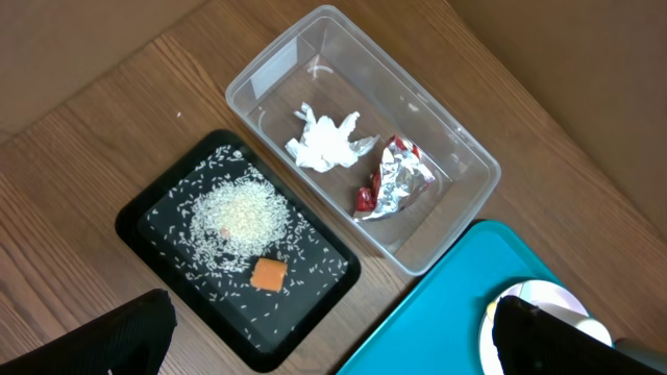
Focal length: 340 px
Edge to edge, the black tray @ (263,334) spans 0.28 m.
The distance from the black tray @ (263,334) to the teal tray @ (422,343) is 0.22 m.
